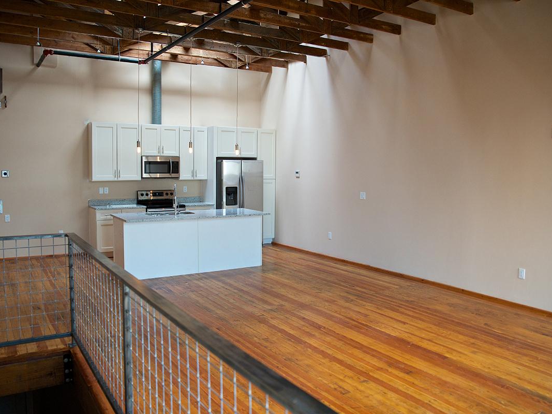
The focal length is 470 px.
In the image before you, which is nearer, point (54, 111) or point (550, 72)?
point (550, 72)

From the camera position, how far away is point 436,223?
6.10m

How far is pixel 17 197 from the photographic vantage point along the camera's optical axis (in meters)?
7.63

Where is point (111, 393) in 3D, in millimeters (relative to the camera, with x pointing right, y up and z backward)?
(-1025, -1162, -2907)

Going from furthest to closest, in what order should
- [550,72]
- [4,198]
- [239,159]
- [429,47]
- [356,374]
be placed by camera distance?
[239,159] > [4,198] > [429,47] > [550,72] > [356,374]

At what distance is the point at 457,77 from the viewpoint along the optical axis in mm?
5769

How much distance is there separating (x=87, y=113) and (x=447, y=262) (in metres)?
6.29

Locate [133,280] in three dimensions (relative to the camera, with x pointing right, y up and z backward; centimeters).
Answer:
(-69, -35, -225)

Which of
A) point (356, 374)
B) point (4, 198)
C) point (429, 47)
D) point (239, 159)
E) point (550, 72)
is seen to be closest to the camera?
point (356, 374)

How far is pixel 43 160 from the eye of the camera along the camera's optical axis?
25.5 feet

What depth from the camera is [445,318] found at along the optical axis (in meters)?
4.76

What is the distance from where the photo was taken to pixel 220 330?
4.27 m

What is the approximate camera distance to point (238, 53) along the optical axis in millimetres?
7809

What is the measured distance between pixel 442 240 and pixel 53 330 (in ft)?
15.1

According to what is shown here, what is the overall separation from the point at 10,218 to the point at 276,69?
5478mm

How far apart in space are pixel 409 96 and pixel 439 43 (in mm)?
770

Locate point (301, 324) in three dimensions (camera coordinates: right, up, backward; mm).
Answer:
(243, -1131, -4493)

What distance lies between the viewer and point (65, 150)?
7927 millimetres

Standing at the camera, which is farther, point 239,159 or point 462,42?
point 239,159

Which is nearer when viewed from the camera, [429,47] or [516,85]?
[516,85]

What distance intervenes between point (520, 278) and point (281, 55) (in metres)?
5.13

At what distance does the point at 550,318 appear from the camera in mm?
4874

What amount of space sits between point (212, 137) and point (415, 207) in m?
4.07
